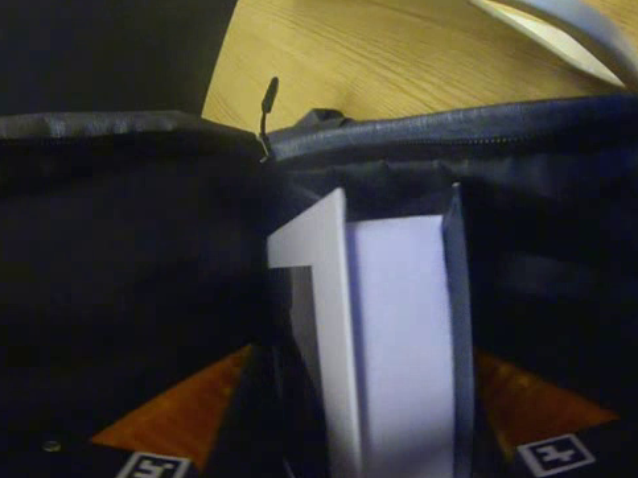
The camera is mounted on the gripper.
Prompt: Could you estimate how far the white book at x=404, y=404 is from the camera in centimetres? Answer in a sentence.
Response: The distance from the camera to the white book at x=404, y=404 comes out to 8.0 cm.

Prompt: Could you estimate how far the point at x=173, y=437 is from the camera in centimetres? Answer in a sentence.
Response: The distance from the camera to the point at x=173, y=437 comes out to 8.7 cm.

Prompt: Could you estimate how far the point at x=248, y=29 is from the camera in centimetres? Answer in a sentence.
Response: The distance from the camera to the point at x=248, y=29 comes out to 38.0 cm.

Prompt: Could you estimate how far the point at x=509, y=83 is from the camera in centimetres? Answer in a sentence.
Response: The distance from the camera to the point at x=509, y=83 comes out to 17.9 cm.

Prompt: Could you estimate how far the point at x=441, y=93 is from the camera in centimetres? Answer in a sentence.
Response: The distance from the camera to the point at x=441, y=93 comes out to 21.0 cm.

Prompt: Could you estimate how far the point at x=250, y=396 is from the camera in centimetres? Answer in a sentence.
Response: The distance from the camera to the point at x=250, y=396 comes out to 11.8 cm.

